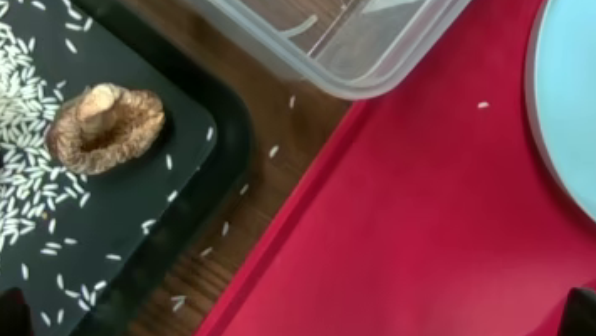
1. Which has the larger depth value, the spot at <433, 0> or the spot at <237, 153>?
The spot at <237, 153>.
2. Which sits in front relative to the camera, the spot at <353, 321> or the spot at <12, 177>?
The spot at <12, 177>.
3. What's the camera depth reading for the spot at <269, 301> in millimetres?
265 mm.
